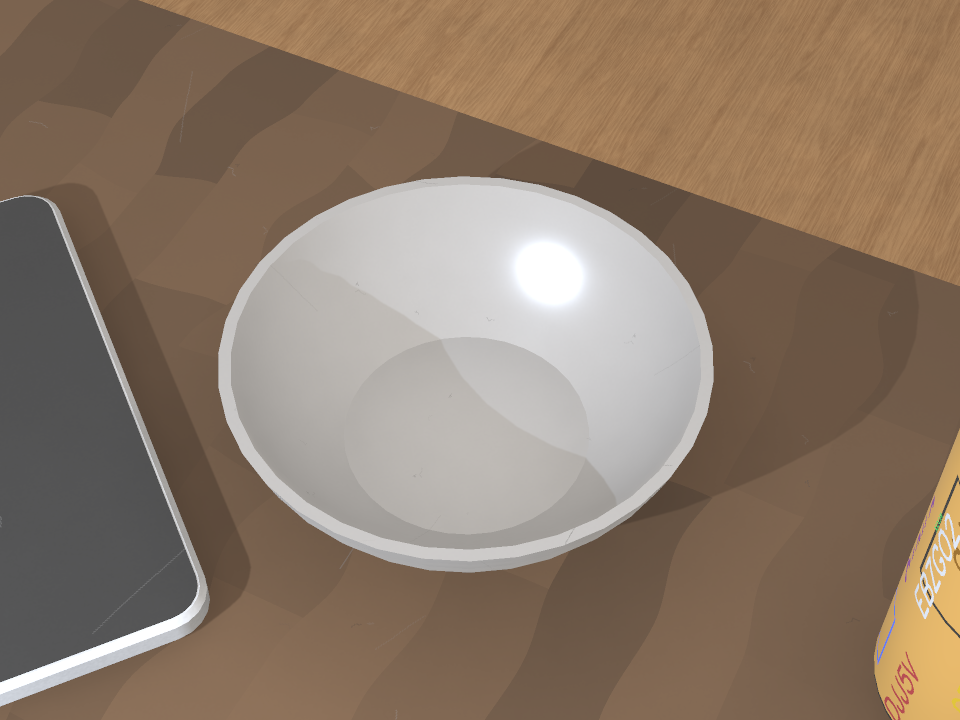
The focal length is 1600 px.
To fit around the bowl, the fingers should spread 12 cm.
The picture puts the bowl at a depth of 42 cm.
